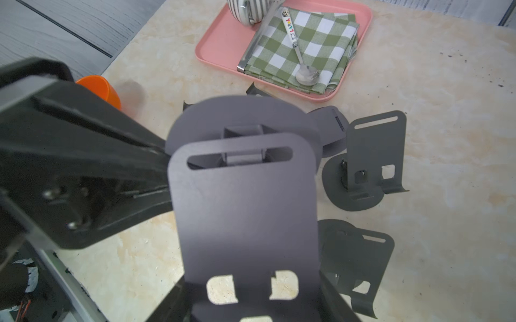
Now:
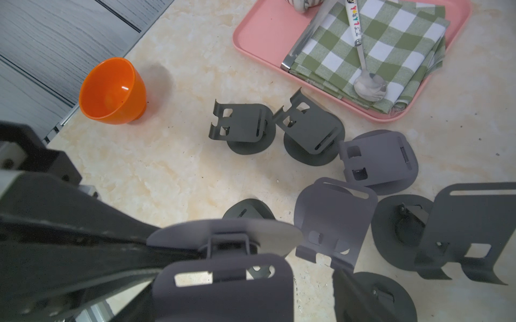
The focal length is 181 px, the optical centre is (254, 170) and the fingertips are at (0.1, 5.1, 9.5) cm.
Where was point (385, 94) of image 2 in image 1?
[319, 79]
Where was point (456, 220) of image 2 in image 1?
[365, 149]
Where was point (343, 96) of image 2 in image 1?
[289, 86]
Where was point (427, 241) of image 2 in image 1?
[352, 171]
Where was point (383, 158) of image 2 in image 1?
[323, 126]
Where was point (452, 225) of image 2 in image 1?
[364, 154]
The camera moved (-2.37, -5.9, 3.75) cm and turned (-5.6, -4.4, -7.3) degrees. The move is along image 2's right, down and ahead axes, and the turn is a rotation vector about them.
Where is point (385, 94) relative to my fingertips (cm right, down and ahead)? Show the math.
Same point in image 1: (319, 79)
Lens distortion: small
With the camera's turn undone = (319, 79) rotated by (5.6, 4.4, 7.3) degrees = (353, 63)
Parallax in x = 353 - 385 = -32 px
Pixels from centre = 353 - 254 = 99 px
Depth = (focal length * move right - pixels from centre * move ahead) / parallax = (181 * (-2.37) - 99 * 3.75) / (-32) = (-428.97 - 371.25) / (-32) = -800.22 / (-32) = 25.0 cm
Right of the camera ≈ 18.1 cm
Down from the camera ≈ -9.9 cm
From the fingertips = (right, down, depth) - fingertips = (18.1, -9.9, 25.0) - (0.1, 5.1, 9.5) = (18.0, -15.0, 15.5) cm
Would the fingertips close on that exact spot? no
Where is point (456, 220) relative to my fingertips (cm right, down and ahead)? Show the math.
Same point in image 1: (365, 149)
Lens distortion: small, but non-square pixels can throw off triangulation
Depth by eye ≈ 13.9 cm
Right of the camera ≈ 15.6 cm
Down from the camera ≈ 3.5 cm
From the fingertips = (right, down, depth) - fingertips = (15.6, 3.5, 13.9) - (0.1, 5.1, 9.5) = (15.5, -1.6, 4.4) cm
Would the fingertips close on that exact spot? no
